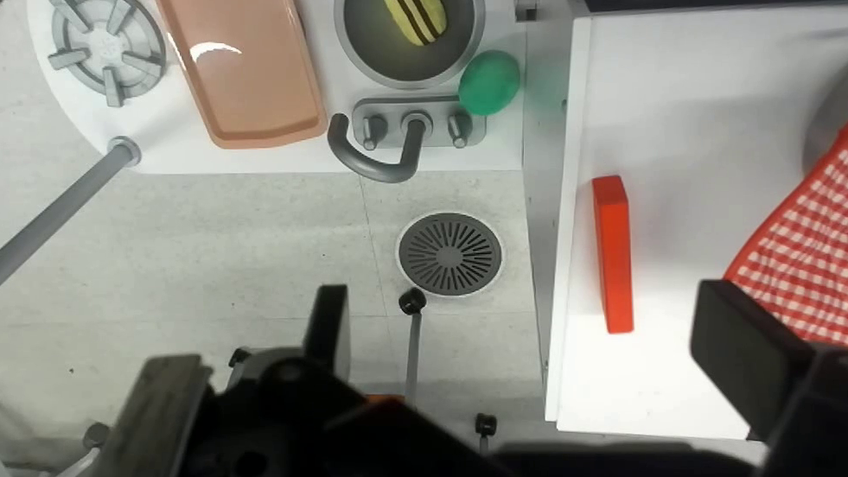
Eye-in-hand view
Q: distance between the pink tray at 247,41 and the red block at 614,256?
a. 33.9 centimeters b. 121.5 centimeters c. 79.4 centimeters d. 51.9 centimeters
d. 51.9 centimeters
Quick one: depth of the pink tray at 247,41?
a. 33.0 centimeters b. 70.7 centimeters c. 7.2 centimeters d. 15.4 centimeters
b. 70.7 centimeters
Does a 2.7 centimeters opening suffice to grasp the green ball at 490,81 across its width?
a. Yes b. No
b. No
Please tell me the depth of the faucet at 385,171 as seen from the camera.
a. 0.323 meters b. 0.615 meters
b. 0.615 meters
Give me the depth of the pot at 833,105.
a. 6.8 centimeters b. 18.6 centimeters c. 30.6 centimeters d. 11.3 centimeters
c. 30.6 centimeters
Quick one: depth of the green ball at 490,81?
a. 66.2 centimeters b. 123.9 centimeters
a. 66.2 centimeters
